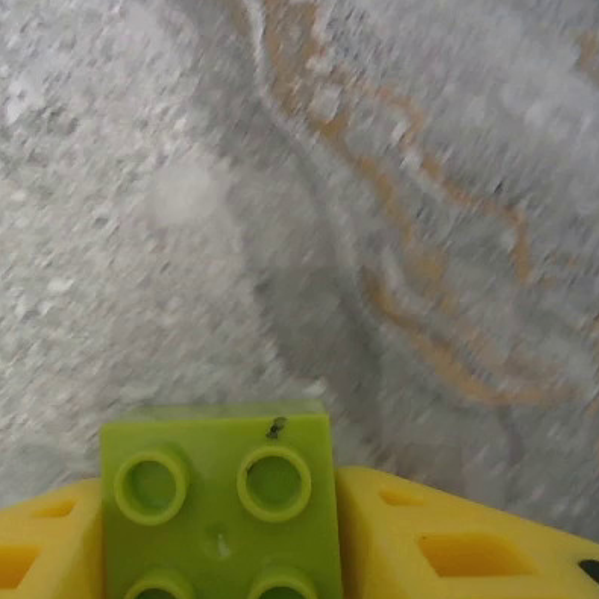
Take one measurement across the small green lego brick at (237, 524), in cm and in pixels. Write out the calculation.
Physical span ≈ 3.0 cm
Endpoints: (105, 530), (336, 520)
Span in pixels = √((336 - 105)² + (530 - 520)²) = 231 px
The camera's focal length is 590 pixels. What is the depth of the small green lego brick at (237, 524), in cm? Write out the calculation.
Distance = focal length × physical span / span in pixels = 590 × 3.0 / 231 = 7.7 cm
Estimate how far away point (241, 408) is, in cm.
8.9
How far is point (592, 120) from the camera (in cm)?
9.6
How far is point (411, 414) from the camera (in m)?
0.095
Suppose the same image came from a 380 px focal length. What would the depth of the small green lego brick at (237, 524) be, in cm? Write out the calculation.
Distance = focal length × physical span / span in pixels = 380 × 3.0 / 231 = 4.9 cm
